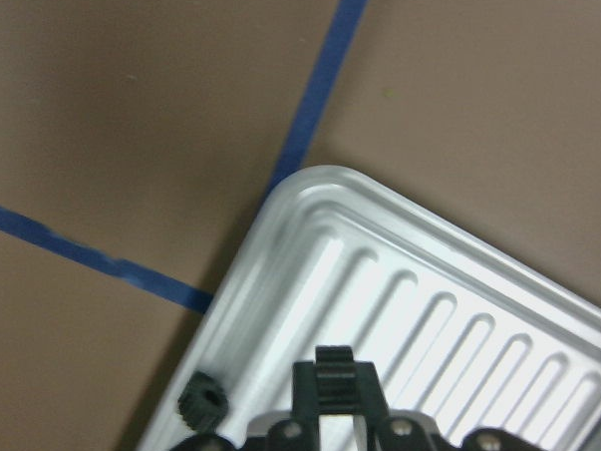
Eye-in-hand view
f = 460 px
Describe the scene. A pale, ridged tray with rounded corners lies on a brown surface marked with blue lines. A small dark, round object is near the tray's left edge. Part of a black gripper shows at the bottom of the view.
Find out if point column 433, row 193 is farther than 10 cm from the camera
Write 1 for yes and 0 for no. 1
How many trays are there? One
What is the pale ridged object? A tray
